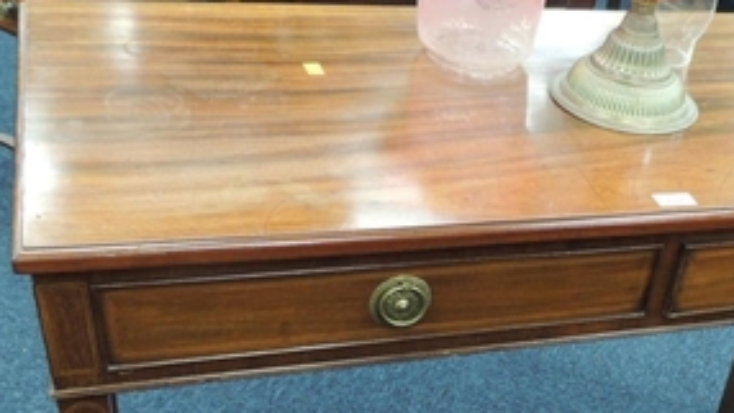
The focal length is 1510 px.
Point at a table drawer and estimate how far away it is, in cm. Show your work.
Position in the image: (368, 303)
Opposite edges: (101, 329), (650, 278)
Apparent span = sqrt((650 - 101)**2 + (329 - 278)**2) = 551 px
Physical span ~ 51.6 cm
Distance = focal length * physical span / apparent span = 1510 * 51.6 / 551 = 141.4 cm
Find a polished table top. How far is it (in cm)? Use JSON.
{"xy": [470, 150], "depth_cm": 151.3}
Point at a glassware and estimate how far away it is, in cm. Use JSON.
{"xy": [640, 42], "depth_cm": 158.9}
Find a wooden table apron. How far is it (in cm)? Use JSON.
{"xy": [483, 216], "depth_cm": 140.6}
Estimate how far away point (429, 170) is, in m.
1.46
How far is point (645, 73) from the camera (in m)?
1.60
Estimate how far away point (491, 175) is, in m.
1.48
